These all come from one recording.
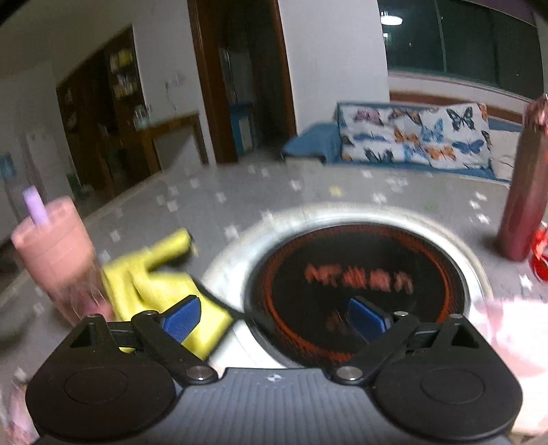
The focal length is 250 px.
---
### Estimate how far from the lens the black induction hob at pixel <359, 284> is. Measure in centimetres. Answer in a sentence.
From the lens, the black induction hob at pixel <359, 284> is about 25.0 centimeters away.

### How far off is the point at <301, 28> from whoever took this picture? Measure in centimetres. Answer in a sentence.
The estimated depth of the point at <301, 28> from the camera is 155.5 centimeters.

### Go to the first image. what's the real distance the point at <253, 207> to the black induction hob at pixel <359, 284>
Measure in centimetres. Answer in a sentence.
The Euclidean distance from the point at <253, 207> to the black induction hob at pixel <359, 284> measures 21.6 centimeters.

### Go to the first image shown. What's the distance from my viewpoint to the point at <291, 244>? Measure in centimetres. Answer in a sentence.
The distance from the camera to the point at <291, 244> is 31.5 centimeters.

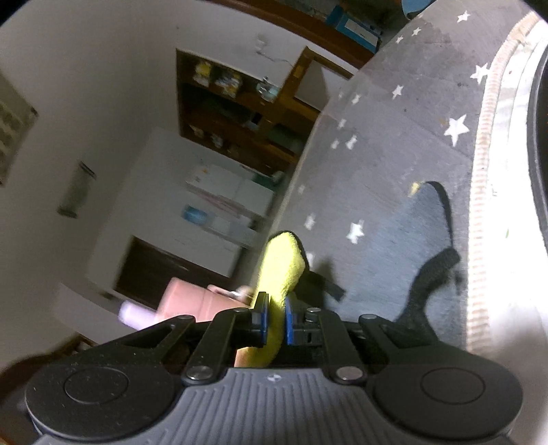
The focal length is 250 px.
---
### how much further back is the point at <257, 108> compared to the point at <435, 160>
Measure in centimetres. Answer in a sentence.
The front-to-back separation from the point at <435, 160> back to the point at <257, 108> is 307.1 centimeters.

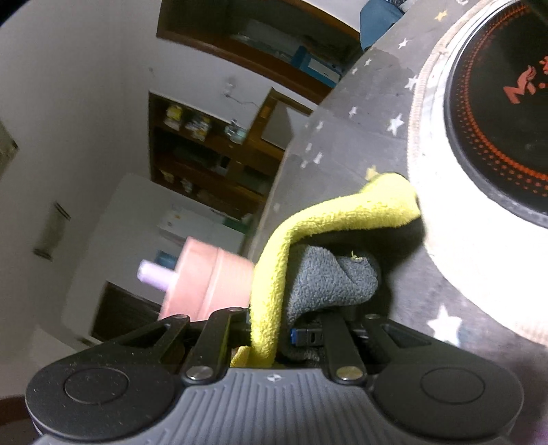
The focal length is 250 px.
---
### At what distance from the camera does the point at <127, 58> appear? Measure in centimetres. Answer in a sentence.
In camera coordinates, the point at <127, 58> has a depth of 197.7 centimeters.

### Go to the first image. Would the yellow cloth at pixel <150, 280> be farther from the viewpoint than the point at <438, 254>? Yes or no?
no

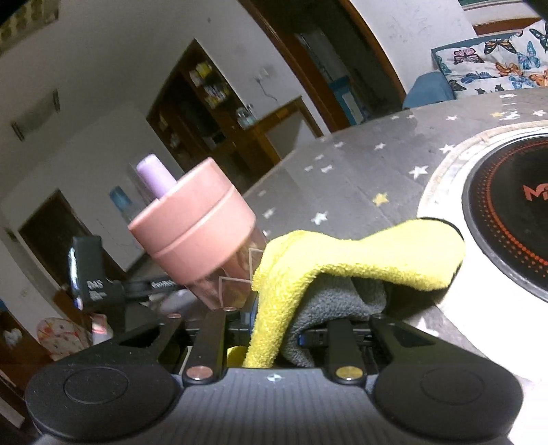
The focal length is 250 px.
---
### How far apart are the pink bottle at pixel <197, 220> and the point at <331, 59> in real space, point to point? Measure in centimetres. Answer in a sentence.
The actual distance between the pink bottle at pixel <197, 220> and the point at <331, 59> is close to 429.0 centimeters.

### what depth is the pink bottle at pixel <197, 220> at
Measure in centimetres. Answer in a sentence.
The pink bottle at pixel <197, 220> sits 16.9 centimeters from the camera.

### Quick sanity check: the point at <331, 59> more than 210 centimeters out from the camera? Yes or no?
yes

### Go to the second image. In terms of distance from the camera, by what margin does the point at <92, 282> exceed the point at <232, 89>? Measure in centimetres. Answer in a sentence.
The point at <92, 282> is more remote from the camera than the point at <232, 89> by 73.7 centimeters.

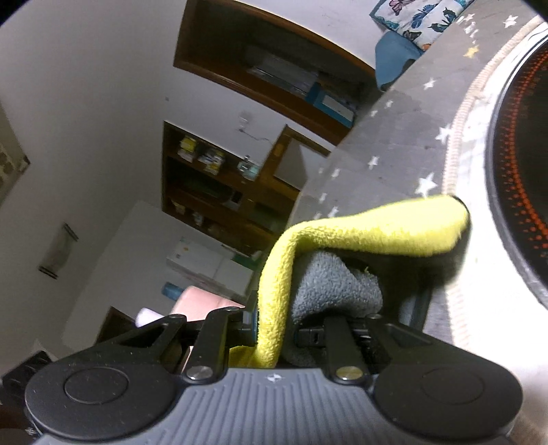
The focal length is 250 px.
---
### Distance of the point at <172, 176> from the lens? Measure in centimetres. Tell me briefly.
The depth of the point at <172, 176> is 383.9 centimeters.

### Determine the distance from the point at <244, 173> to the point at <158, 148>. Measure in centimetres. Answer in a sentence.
Measured point to point, the point at <244, 173> and the point at <158, 148> are 149.3 centimeters apart.

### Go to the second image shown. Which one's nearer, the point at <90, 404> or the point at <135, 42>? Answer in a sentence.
Between the point at <90, 404> and the point at <135, 42>, the one that comes first in depth is the point at <90, 404>.

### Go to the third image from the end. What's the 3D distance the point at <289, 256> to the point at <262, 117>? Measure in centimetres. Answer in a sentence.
The real-world distance between the point at <289, 256> and the point at <262, 117> is approximately 213.8 centimeters.

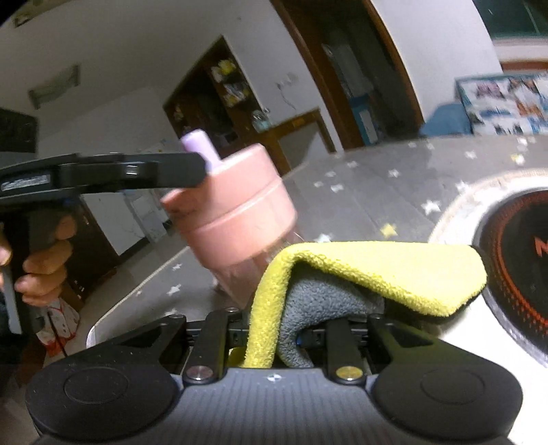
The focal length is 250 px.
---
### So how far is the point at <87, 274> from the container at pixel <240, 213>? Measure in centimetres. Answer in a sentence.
The estimated distance from the container at pixel <240, 213> to the point at <87, 274> is 453.8 centimeters.

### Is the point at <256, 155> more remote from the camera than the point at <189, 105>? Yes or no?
no

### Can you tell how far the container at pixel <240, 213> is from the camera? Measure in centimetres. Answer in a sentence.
The container at pixel <240, 213> lies at roughly 15.7 centimeters from the camera.

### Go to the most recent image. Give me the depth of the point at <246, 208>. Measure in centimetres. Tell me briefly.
The point at <246, 208> is at a depth of 15.8 centimeters.

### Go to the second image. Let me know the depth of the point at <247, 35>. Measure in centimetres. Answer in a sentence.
Measured from the camera, the point at <247, 35> is 196.6 centimeters away.

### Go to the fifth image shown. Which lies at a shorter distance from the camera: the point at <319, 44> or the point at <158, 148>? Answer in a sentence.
Comparing how far the point at <319, 44> and the point at <158, 148> are from the camera, the nearer is the point at <319, 44>.

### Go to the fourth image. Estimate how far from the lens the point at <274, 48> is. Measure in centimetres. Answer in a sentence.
The point at <274, 48> lies at roughly 197.2 centimeters from the camera.

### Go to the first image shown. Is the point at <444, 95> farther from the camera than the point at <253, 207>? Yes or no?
yes

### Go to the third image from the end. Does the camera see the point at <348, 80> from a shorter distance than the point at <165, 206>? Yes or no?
no

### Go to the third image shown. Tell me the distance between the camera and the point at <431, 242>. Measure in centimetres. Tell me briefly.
The scene depth at the point at <431, 242> is 11.1 centimeters.

